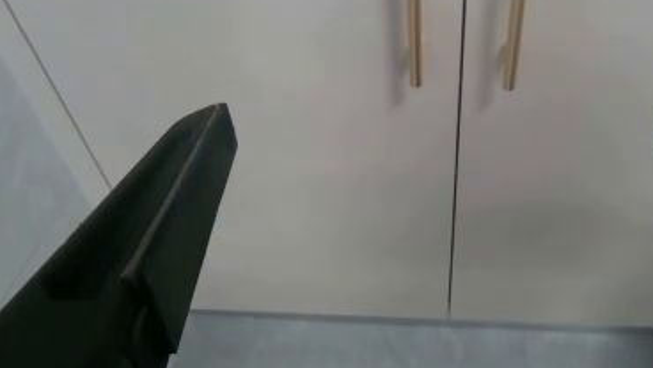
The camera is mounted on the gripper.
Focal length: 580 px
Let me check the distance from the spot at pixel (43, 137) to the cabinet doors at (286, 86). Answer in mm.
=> 321 mm
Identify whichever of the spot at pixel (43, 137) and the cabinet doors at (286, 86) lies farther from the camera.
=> The spot at pixel (43, 137)
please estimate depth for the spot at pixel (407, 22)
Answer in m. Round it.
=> 0.53 m
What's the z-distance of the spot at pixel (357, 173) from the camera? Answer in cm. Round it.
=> 69 cm
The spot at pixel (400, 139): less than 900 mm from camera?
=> Yes
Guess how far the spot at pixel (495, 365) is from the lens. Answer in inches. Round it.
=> 32 in
